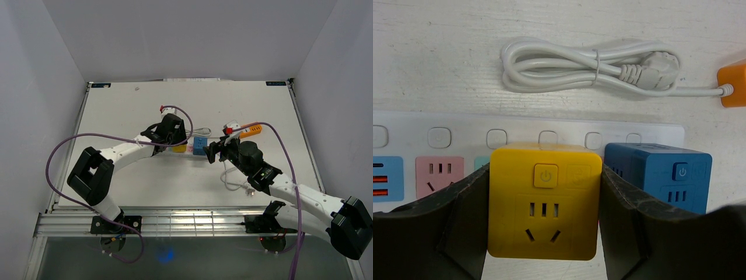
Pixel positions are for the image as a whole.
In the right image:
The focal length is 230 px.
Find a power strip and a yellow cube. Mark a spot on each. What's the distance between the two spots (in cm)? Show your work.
Power strip: pixel (460, 125), depth ≈ 17.5 cm
Yellow cube: pixel (542, 175), depth ≈ 11.6 cm
Gap across the image ≈ 7.2 cm
Depth gap = 17.5 − 11.6 = 5.9 cm
Total distance = √(gap across the image² + depth gap²) = √(7.2² + 5.9²) = 9.3 cm
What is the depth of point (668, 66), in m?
0.203
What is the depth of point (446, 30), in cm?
19.0
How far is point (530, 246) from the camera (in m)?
0.119
